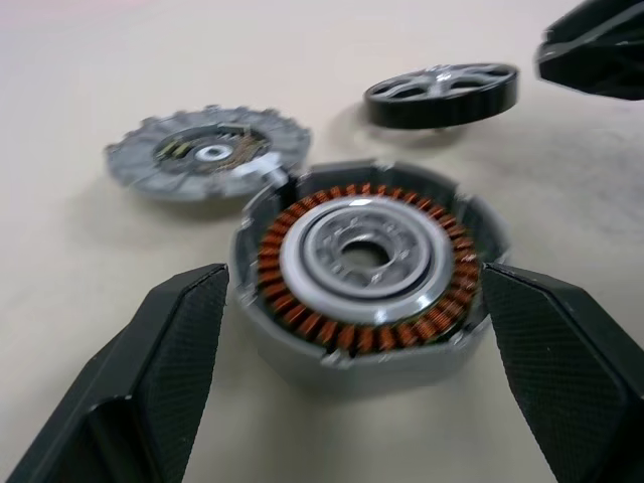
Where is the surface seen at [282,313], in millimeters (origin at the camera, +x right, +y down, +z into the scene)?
(-11, 21, 120)

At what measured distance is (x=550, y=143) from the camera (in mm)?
213

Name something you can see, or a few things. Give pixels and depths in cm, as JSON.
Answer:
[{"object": "motor housing", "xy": [361, 272], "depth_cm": 12.6}]

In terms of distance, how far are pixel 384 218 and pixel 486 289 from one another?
51mm

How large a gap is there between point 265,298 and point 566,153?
179 mm

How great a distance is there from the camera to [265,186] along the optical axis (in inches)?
5.97

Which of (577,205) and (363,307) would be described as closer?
(363,307)

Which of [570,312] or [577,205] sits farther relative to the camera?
[577,205]

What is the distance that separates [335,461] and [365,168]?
0.105 metres

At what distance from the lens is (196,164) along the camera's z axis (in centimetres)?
17.3

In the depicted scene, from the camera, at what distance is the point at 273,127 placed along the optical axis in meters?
0.197

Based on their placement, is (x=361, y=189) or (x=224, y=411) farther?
(x=361, y=189)

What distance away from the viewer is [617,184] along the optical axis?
0.613ft

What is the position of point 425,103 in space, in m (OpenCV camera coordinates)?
(0.050, -0.067, 0.188)

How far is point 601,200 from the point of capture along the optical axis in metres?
0.179

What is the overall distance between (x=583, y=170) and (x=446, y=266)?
0.121 metres

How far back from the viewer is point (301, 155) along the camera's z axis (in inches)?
6.70

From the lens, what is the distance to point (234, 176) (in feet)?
0.504
